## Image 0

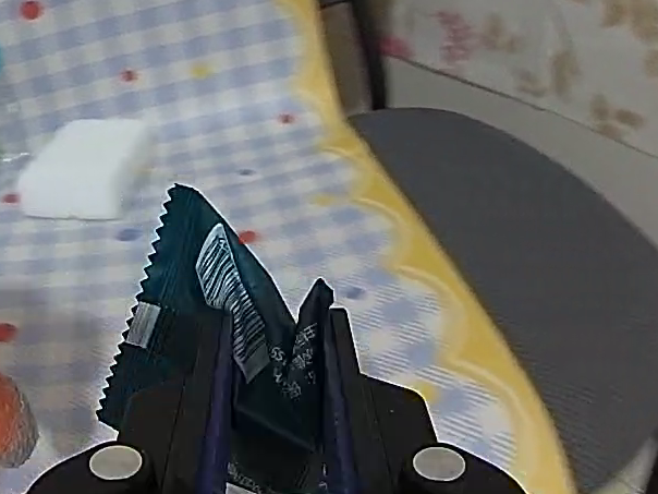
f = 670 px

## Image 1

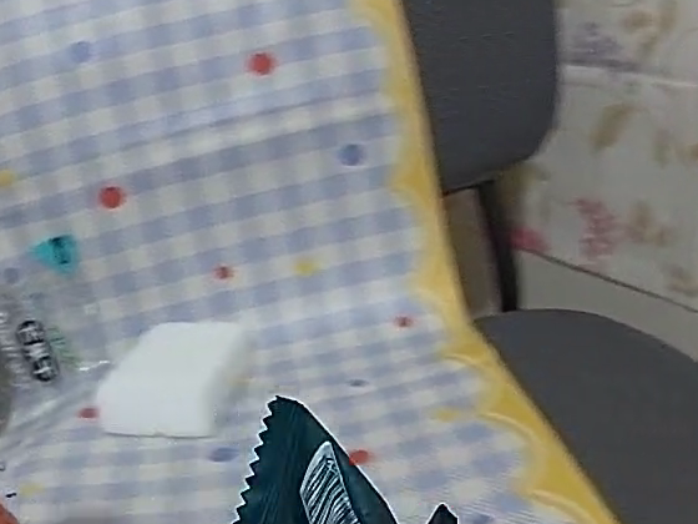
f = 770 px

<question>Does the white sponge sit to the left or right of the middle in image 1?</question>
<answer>left</answer>
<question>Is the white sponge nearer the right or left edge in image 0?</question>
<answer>left</answer>
